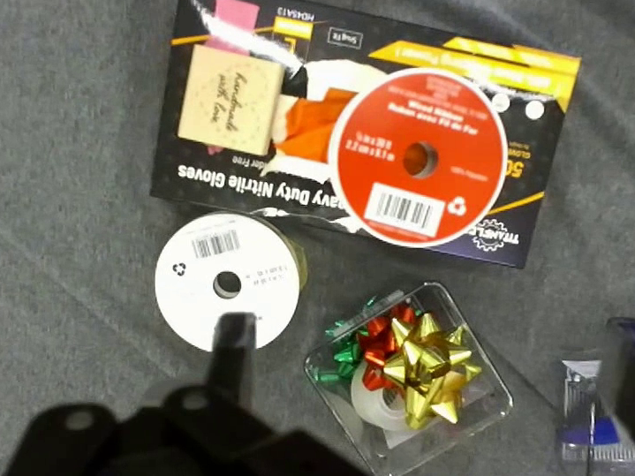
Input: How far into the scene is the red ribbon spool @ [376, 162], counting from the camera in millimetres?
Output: 370
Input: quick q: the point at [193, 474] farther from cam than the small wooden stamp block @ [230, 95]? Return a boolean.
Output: false
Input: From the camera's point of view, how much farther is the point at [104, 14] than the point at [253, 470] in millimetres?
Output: 358
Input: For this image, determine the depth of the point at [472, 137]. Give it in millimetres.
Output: 370
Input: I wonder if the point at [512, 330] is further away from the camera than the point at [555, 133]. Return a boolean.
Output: true
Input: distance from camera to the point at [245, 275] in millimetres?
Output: 449
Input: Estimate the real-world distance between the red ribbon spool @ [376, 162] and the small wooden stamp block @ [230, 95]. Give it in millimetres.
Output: 91
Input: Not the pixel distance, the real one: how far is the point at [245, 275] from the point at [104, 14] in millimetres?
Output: 200
